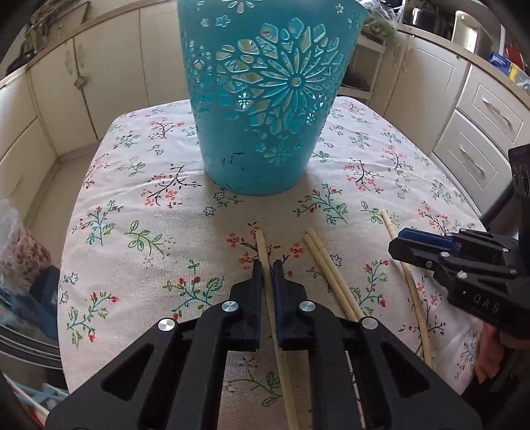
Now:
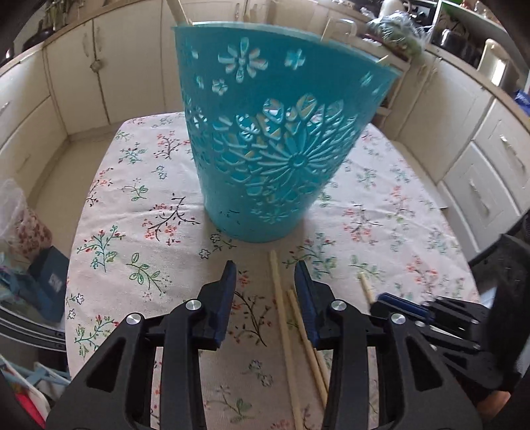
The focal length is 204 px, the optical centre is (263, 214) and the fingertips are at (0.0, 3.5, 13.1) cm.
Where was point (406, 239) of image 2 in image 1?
[411, 188]
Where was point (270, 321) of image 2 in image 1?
[290, 270]
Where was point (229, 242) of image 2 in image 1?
[234, 198]
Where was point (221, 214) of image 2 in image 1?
[224, 164]
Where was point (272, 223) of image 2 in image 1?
[277, 165]
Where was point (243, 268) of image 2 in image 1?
[252, 219]
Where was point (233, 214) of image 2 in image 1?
[237, 157]
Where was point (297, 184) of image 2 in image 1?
[297, 110]
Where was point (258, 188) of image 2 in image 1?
[261, 116]
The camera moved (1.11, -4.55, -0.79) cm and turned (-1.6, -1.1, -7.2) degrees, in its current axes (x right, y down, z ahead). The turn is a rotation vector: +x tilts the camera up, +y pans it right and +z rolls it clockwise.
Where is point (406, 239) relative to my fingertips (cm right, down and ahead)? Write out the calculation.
Same point in image 1: (411, 188)
Lens distortion: too large to triangulate
Depth by eye ≈ 20.7 cm
Right of the camera ≈ 17.9 cm
Down from the camera ≈ 3.1 cm
Offset = (right, down, depth) - fingertips = (17.9, 3.1, 20.7) - (0.0, 3.5, 13.1) = (17.9, -0.4, 7.6) cm
Would closing now pinch that exact spot? no
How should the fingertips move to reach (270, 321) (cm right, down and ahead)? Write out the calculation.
Same point in image 1: (290, 270)
Lens distortion: too large to triangulate
Depth by eye ≈ 14.2 cm
Right of the camera ≈ 0.6 cm
Down from the camera ≈ 8.2 cm
Offset = (right, down, depth) - fingertips = (0.6, 8.2, 14.2) - (0.0, 3.5, 13.1) = (0.6, 4.7, 1.1) cm
Would closing now pinch that exact spot? no
